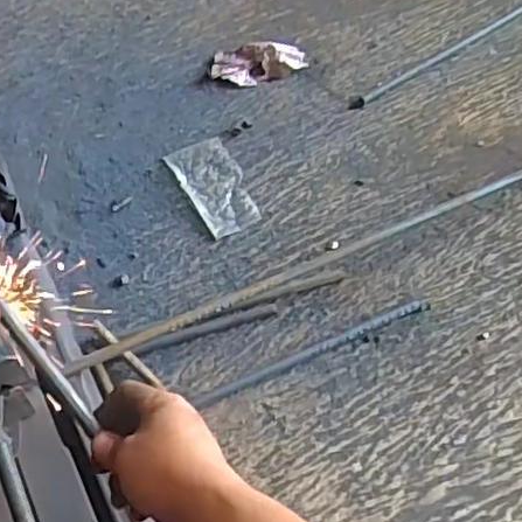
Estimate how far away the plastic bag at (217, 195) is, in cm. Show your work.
Endpoints: (189, 145), (245, 229)
Real size ≈ 12.6 cm
Apparent size = sqrt((245 - 189)^2 + (229 - 145)^2) = 101 px
Focal length ≈ 720 px
Depth = focal length * real size / apparent size = 720 * 12.6 / 101 = 89.8 cm
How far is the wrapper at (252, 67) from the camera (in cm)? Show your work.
Endpoints: (209, 78), (303, 51)
Real size ≈ 13.6 cm
Apparent size = sqrt((303 - 209)^2 + (78 - 51)^2) = 98 px
Depth = focal length * real size / apparent size = 720 * 13.6 / 98 = 99.9 cm
